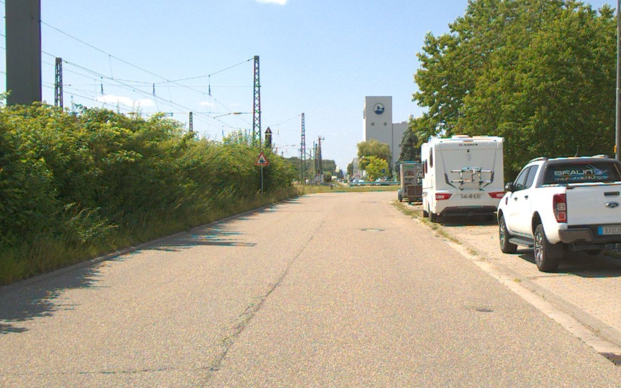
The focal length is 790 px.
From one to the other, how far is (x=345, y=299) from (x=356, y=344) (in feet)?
9.16

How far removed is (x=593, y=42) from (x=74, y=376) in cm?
2928

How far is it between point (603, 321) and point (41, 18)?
1660 centimetres

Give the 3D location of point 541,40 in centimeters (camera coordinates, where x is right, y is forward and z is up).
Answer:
(893, 2983, 567)

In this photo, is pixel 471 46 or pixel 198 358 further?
pixel 471 46

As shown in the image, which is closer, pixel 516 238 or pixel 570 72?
pixel 516 238

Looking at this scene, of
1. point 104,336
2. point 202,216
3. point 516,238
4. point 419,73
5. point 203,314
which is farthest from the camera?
point 419,73

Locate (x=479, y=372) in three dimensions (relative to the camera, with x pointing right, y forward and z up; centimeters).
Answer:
(136, 626, -137)

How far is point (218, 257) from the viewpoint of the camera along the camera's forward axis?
15287 mm

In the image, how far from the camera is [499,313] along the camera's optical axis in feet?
29.6

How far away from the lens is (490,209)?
2528 centimetres

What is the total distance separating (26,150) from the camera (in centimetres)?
1294

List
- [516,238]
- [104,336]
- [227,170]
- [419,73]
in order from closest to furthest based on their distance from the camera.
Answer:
[104,336]
[516,238]
[227,170]
[419,73]

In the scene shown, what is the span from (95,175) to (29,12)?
18.3ft

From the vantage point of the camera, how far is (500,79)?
31494 millimetres

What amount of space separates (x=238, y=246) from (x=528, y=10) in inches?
852

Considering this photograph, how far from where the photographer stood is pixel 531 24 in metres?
34.1

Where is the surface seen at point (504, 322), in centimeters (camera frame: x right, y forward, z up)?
(211, 845, -133)

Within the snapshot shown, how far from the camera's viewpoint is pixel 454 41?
119 feet

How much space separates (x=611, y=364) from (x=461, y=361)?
4.06ft

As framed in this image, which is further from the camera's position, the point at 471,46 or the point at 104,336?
the point at 471,46

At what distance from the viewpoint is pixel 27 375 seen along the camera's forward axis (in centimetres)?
623

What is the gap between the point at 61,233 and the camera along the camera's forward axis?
13992 mm
